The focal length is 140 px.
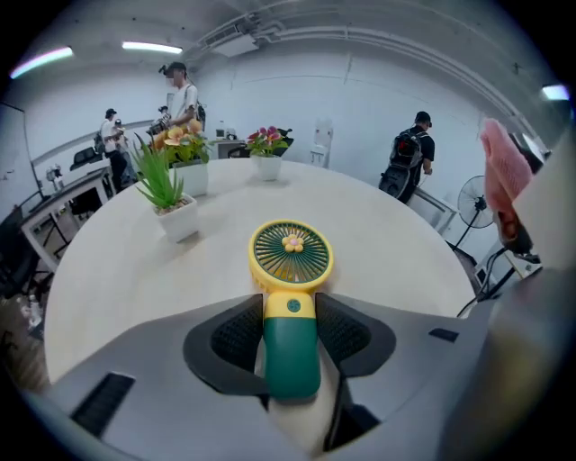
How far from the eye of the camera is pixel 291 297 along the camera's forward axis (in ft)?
0.31

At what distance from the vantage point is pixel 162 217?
126 mm

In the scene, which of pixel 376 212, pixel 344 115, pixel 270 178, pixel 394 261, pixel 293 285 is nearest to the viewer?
pixel 293 285

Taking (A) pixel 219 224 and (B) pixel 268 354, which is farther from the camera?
(A) pixel 219 224

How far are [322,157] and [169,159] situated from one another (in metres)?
2.56

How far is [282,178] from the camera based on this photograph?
1.418 ft

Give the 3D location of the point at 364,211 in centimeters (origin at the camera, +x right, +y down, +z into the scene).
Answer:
(19.6, -4.4, 31.8)

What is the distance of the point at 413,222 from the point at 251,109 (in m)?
3.76

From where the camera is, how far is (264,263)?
110 millimetres

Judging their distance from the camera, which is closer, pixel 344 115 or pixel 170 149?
pixel 170 149

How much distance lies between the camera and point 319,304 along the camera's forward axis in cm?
9.1

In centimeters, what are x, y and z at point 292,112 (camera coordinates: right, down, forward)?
(10.3, -233.7, 227.0)

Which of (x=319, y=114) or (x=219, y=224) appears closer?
(x=219, y=224)

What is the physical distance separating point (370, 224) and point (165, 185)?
354mm

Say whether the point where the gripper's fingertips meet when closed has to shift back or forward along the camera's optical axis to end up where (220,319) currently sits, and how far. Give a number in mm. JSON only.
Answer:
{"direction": "back", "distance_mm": 52}

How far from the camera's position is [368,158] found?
2084mm

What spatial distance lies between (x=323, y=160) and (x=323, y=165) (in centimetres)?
8.7

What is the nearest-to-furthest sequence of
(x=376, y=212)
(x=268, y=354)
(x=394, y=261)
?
(x=268, y=354) → (x=394, y=261) → (x=376, y=212)

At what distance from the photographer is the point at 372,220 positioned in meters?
0.28

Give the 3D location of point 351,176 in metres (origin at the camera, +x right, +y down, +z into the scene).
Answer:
(1.210, -1.000, 2.367)

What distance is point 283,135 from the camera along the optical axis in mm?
2100

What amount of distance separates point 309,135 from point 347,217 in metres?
2.78

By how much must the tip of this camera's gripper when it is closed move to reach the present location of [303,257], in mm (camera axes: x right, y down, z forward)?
(6, -28, 7)

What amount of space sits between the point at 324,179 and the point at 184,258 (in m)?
0.51

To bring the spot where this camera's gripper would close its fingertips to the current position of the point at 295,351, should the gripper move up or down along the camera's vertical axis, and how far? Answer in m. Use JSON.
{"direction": "down", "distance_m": 0.025}

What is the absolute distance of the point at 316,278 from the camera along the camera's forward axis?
10.7 cm

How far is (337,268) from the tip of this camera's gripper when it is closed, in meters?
0.07
